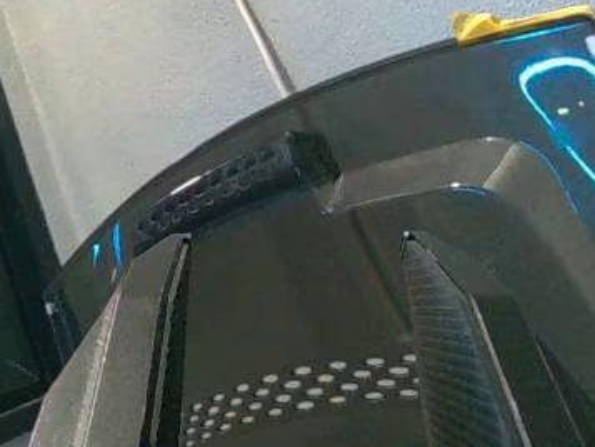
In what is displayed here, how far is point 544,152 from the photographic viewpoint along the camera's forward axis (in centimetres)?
29.3

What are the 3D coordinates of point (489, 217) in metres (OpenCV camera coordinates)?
(0.084, -0.003, 0.312)

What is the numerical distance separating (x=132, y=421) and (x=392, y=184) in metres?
0.274

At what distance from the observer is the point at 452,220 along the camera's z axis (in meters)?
0.322

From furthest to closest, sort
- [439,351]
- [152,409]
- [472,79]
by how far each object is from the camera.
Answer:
[472,79]
[439,351]
[152,409]

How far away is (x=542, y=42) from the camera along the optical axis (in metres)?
0.286

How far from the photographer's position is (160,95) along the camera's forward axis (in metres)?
0.689

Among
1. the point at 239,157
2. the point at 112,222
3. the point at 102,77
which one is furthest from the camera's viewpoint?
the point at 102,77

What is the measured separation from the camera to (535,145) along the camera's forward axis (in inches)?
11.62

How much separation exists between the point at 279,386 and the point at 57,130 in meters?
0.524

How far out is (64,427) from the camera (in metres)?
0.072

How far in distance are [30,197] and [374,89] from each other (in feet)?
1.979

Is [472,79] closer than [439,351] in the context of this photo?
No

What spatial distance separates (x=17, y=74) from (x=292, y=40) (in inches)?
17.41

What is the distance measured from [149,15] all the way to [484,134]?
1.556 ft

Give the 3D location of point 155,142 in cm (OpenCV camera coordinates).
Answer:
(-15.1, -8.6, 70.5)

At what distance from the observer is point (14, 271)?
779 mm

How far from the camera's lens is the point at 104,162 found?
2.490 ft

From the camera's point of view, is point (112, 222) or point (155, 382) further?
point (112, 222)

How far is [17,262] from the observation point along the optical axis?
78.3 cm

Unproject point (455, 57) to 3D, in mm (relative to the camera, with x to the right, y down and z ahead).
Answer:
(71, -75, 309)

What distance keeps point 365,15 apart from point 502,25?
254 mm

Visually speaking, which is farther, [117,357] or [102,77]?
[102,77]
